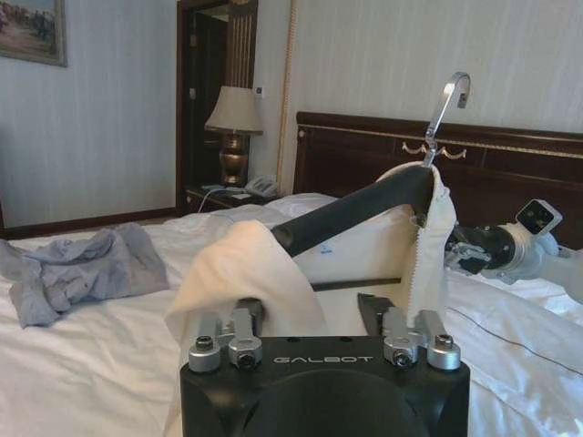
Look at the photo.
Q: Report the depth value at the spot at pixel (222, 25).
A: 3514 mm
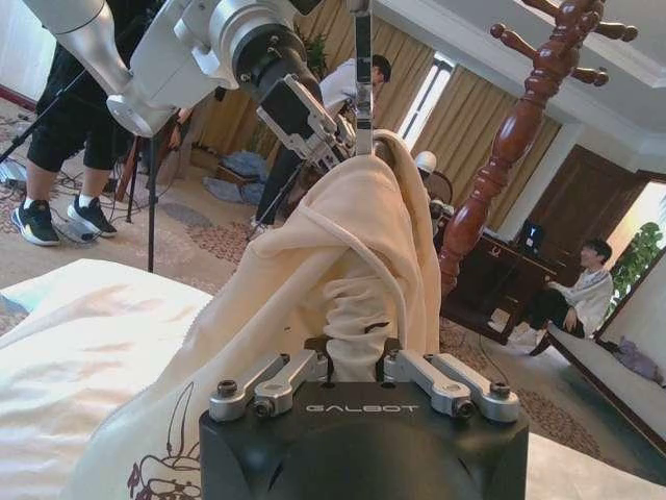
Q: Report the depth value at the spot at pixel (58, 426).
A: 450 mm
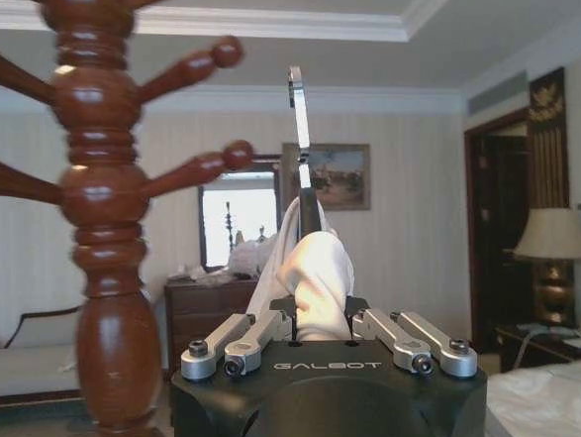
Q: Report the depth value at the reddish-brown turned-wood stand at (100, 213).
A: 363 mm
